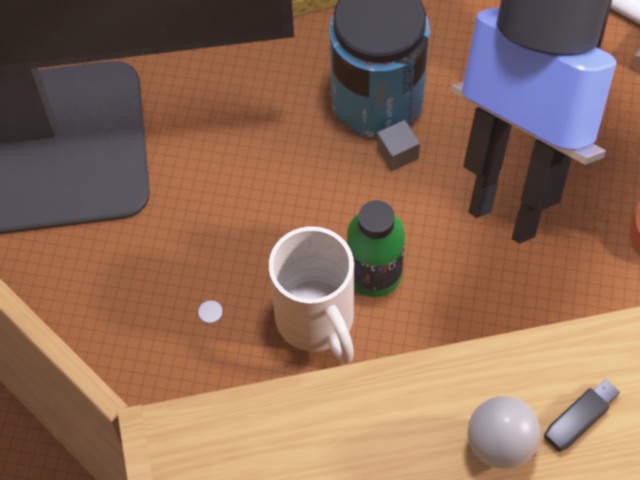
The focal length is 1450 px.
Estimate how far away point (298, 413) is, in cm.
88.5
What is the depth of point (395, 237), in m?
1.206
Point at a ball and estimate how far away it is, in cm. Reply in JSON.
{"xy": [503, 432], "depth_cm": 83.3}
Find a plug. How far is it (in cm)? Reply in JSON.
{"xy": [580, 416], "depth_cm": 87.0}
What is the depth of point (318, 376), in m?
0.896
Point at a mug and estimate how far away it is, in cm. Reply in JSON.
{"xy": [313, 276], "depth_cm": 127.2}
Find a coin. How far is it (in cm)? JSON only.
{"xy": [210, 311], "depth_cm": 127.2}
